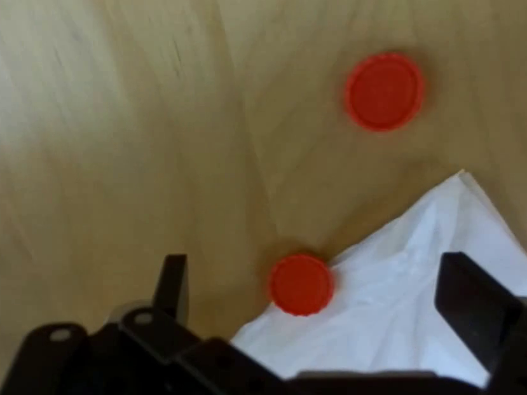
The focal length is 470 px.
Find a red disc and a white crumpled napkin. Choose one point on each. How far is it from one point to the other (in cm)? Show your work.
Red disc: at (301, 284), depth ≈ 22.7 cm
White crumpled napkin: at (409, 316), depth ≈ 23.7 cm
Gap in the image plane ≈ 6.0 cm
Depth gap = 23.7 - 22.7 = 1.0 cm
Straight-line distance = √(gap in the image plane² + depth gap²) = √(6.0² + 1.0²) = 6.1 cm
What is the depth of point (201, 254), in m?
0.230
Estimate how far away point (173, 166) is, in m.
0.212
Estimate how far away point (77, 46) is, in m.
0.193
